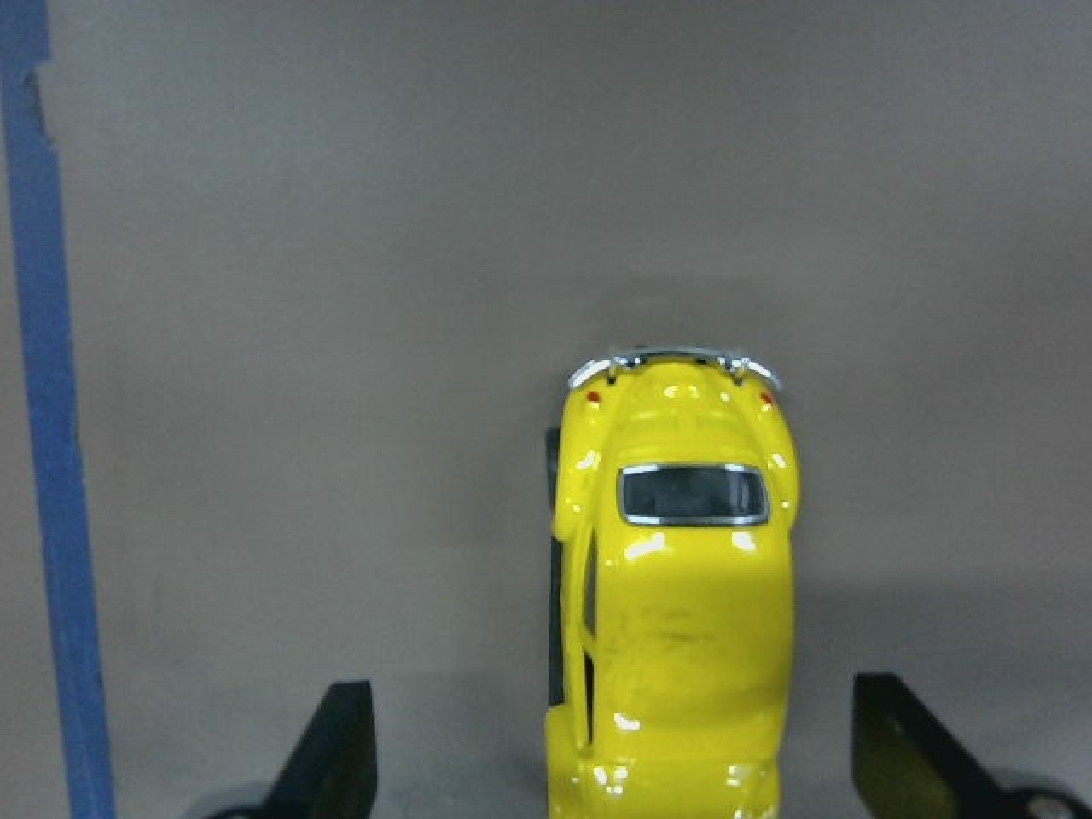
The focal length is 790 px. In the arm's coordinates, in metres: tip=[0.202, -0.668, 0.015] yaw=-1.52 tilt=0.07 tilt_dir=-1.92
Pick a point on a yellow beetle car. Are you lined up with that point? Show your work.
Yellow beetle car: at (683, 596)
Where the gripper would land: (607, 695)
Error right in the image ~ 0.010 m
Error up in the image ~ 0.027 m
Image right, in the arm's axes = (cos(yaw), sin(yaw)) = (cos(-1.52), sin(-1.52)) = (0.051, -0.999)
Image up, in the arm's axes = (-sin(yaw), cos(yaw)) = (0.999, 0.051)
Move = error right * image right + error up * image up = 0.010 * (0.051, -0.999) + 0.027 * (0.999, 0.051) = (0.027, -0.009) m
Target = tip + move = (0.202, -0.668) + (0.027, -0.009) = (0.229, -0.677) m
Distance to move = sqrt(0.027**2 + (-0.009)**2) = 0.028 m
Lined up (within 0.02 m)? 0.028 >= 0.02, so no
